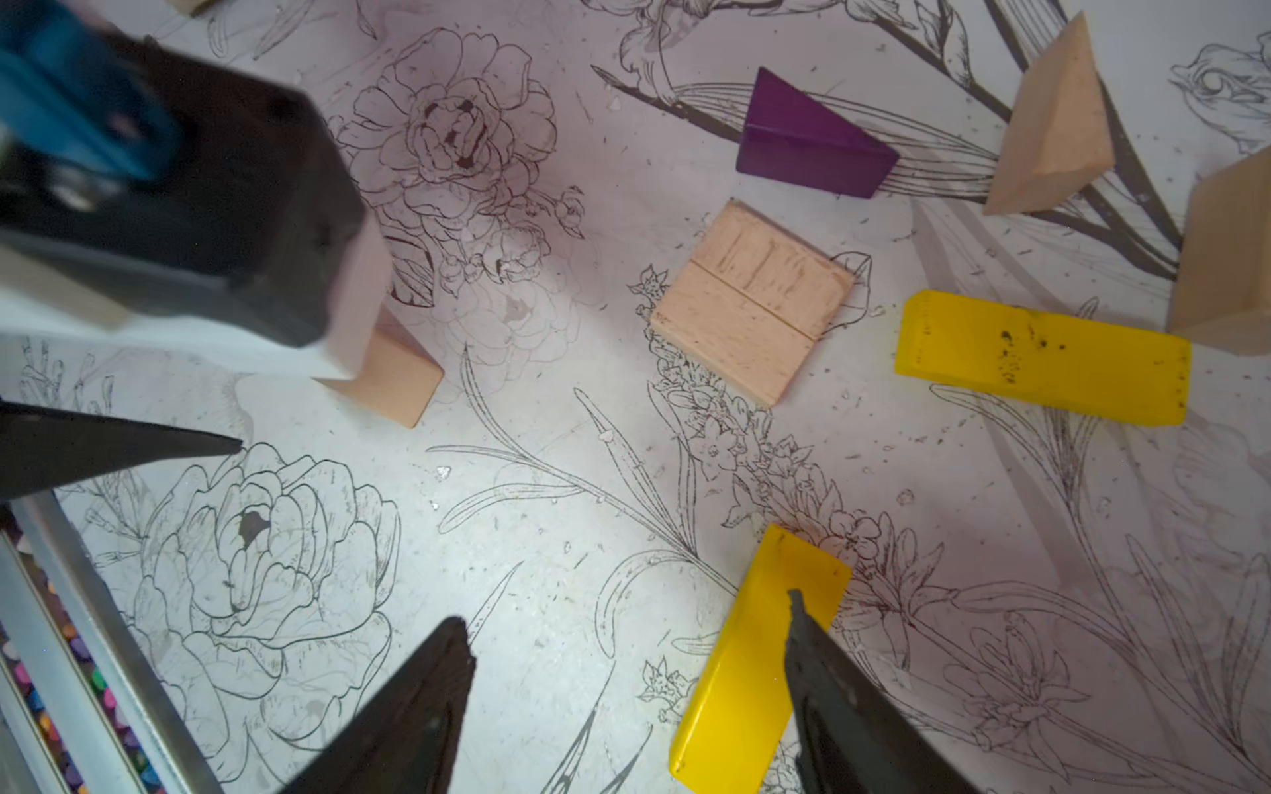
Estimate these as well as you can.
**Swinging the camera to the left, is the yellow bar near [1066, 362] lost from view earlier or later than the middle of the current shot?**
earlier

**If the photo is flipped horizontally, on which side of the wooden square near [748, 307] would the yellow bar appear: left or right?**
left

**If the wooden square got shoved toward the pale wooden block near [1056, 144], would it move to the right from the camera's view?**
yes

